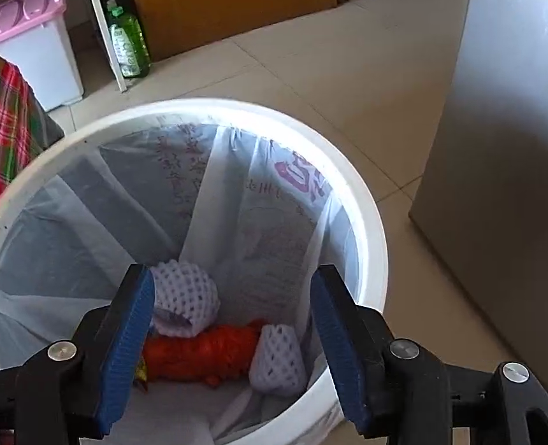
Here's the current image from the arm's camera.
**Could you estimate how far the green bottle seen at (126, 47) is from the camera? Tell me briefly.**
Depth: 1006 mm.

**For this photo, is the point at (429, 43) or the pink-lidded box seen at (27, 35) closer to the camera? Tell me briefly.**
I'd say the pink-lidded box seen at (27, 35).

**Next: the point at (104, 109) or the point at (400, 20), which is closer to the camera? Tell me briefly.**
The point at (104, 109) is the nearer one.

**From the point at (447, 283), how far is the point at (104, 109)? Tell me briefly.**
Roughly 990 mm in a straight line.

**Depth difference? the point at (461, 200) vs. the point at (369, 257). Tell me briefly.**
About 390 mm.

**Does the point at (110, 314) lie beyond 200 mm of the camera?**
No

